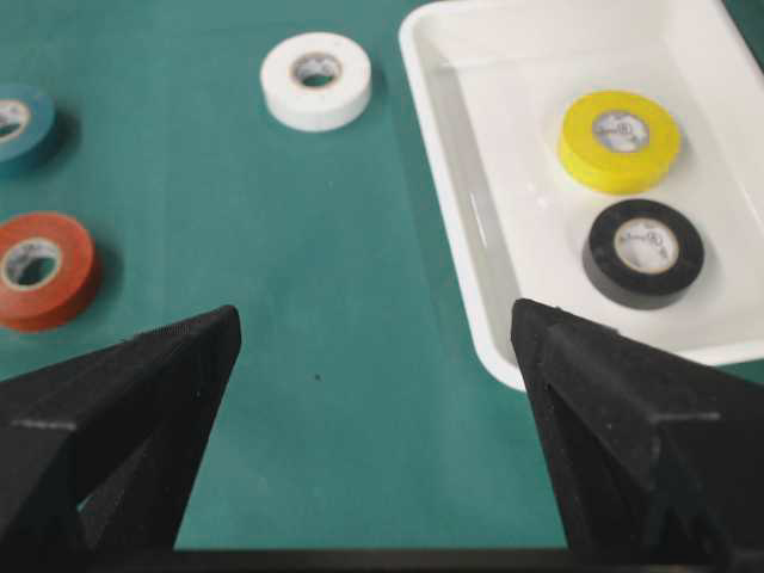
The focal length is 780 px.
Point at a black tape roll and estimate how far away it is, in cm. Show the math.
Position in the image: (642, 251)
Edge pixels: (590, 234), (698, 275)
Size in pixels = √((698 − 590)² + (275 − 234)²) = 116 px
True size ≈ 6.3 cm
Depth = focal length × true size / size in pixels = 780 × 6.3 / 116 = 42.4 cm
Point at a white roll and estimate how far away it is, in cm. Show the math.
Position in the image: (314, 74)
Edge pixels: (262, 82), (370, 82)
Size in pixels = 370 − 262 = 108 px
True size ≈ 7.3 cm
Depth = focal length × true size / size in pixels = 780 × 7.3 / 108 = 52.7 cm
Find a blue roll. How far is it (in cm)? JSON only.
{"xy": [28, 110], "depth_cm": 51.5}
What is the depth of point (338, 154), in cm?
51.2
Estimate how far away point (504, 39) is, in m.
0.538
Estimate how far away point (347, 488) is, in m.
0.401
